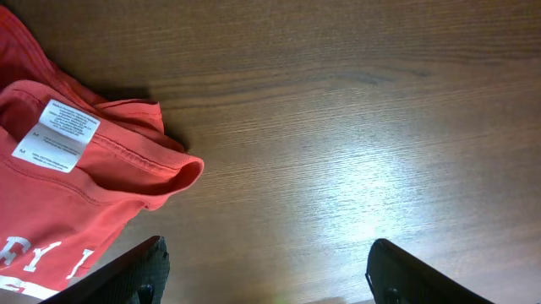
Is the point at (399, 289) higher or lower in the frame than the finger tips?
The point at (399, 289) is lower in the frame.

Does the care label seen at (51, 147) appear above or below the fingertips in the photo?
The care label seen at (51, 147) appears above the fingertips in the photo.

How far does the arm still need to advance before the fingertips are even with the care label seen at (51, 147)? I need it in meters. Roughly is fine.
The remaining forward travel before the fingers are even with the care label seen at (51, 147) is 0.13m.

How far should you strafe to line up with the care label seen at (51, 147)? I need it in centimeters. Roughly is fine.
Centering the tool tip on the care label seen at (51, 147) calls for a sideways translation of 18cm to the left.

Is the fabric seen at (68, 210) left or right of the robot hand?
Horizontally, the fabric seen at (68, 210) is offset from the gripper to the left.

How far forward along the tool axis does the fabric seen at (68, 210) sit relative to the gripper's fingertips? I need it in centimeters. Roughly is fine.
Looking down the gripper's axis, the fingertips are behind the fabric seen at (68, 210) by 12cm.

